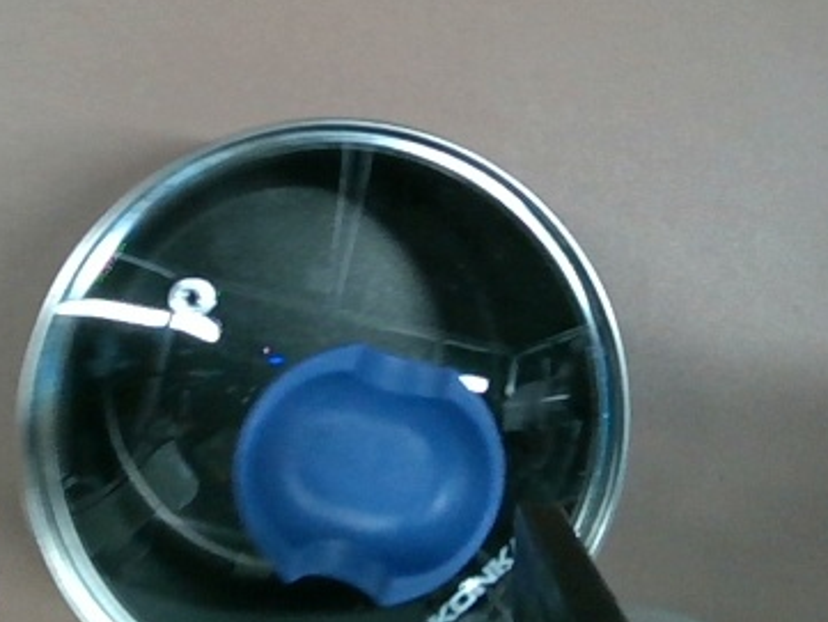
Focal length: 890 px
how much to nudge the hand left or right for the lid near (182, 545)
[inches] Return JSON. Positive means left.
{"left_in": 1.3}
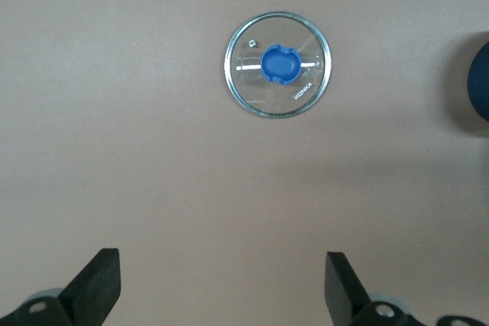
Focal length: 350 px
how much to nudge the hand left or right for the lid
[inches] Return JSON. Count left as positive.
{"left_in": -2.3}
